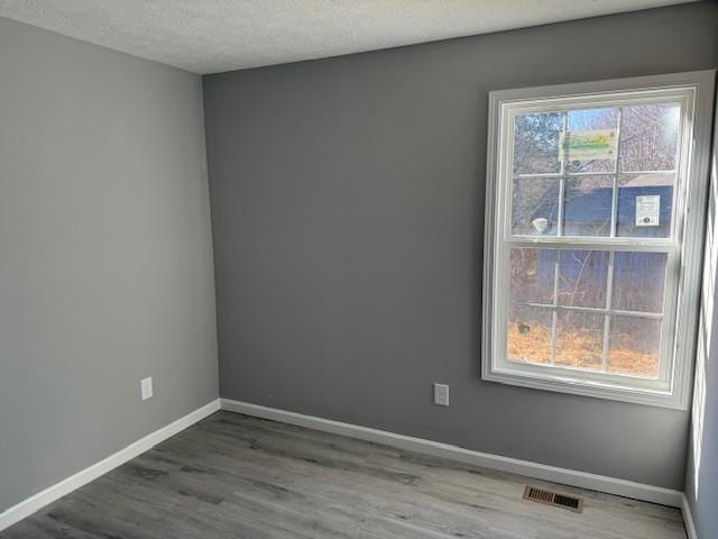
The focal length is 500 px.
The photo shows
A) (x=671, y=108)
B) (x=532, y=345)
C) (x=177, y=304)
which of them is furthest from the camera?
(x=177, y=304)

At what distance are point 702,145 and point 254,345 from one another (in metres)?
2.76

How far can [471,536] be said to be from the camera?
224 cm

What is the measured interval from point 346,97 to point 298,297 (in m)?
1.26

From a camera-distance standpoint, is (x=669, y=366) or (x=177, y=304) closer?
(x=669, y=366)

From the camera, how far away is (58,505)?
8.14 ft

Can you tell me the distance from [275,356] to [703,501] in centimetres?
240

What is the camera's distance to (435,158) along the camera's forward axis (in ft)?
8.95

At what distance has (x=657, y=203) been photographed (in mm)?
2348

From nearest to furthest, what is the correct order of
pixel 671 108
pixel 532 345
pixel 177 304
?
pixel 671 108 → pixel 532 345 → pixel 177 304

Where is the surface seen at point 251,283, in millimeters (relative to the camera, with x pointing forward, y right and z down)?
(3383, -724, 95)

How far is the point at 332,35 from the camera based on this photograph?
8.30 ft

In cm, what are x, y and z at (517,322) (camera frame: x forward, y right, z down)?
(271, 86, 29)

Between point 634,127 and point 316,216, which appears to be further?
point 316,216

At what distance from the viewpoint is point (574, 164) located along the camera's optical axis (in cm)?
248

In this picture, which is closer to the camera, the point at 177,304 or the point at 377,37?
the point at 377,37

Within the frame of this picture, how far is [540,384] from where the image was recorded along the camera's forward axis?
261 centimetres

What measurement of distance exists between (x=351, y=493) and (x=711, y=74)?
8.35ft

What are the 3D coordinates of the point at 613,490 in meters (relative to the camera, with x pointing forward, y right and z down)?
(2.52, 1.28, 1.11)

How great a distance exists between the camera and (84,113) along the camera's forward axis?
260 centimetres

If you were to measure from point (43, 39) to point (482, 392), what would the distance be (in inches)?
112

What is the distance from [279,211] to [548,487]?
2206 mm

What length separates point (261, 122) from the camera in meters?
3.19
